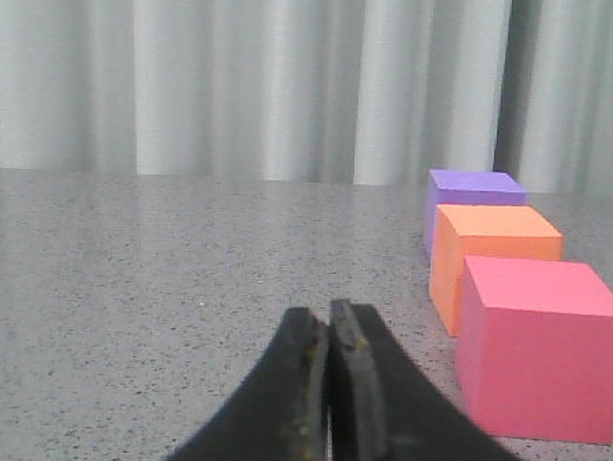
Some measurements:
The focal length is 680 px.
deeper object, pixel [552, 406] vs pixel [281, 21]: pixel [281, 21]
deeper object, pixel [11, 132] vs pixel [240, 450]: pixel [11, 132]
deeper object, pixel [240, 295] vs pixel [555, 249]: pixel [240, 295]
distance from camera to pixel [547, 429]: 30.0 cm
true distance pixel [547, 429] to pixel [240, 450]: 26.0 cm
